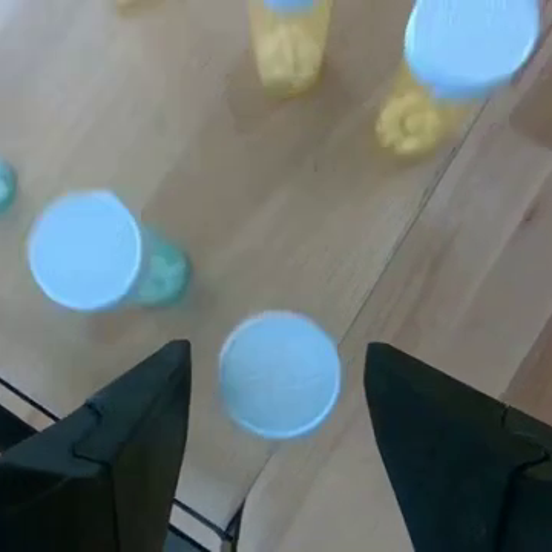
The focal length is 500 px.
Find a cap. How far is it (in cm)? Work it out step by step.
Position in the image: (83, 238)
Edges: (85, 192), (85, 310)
Span in the image = 310 - 192 = 118 px
Physical span ≈ 2.6 cm
Depth = focal length × physical span / span in the image = 500 × 2.6 / 118 = 11.0 cm
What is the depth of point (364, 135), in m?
0.169
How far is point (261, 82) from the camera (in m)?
0.172
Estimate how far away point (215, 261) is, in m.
0.171
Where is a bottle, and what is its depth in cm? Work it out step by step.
Position in the image: (285, 43)
Edges: (253, 48), (324, 48)
Span in the image = 324 - 253 = 71 px
Physical span ≈ 2.2 cm
Depth = focal length × physical span / span in the image = 500 × 2.2 / 71 = 15.5 cm
